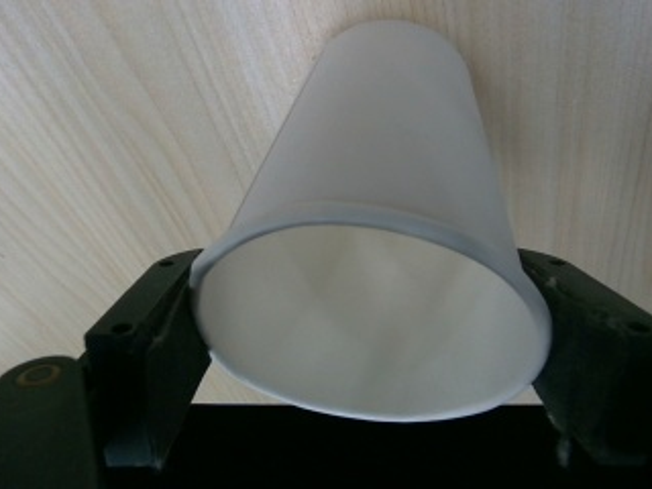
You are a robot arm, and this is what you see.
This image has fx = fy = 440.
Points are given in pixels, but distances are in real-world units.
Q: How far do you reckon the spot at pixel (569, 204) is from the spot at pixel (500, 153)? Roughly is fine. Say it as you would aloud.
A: four centimetres
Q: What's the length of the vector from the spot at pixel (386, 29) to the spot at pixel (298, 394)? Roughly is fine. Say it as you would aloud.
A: ten centimetres
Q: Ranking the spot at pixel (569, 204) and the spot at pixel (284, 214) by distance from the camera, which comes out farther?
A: the spot at pixel (569, 204)
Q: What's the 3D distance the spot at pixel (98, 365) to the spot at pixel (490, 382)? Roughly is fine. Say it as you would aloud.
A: seven centimetres
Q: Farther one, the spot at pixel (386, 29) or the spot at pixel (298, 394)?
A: the spot at pixel (386, 29)
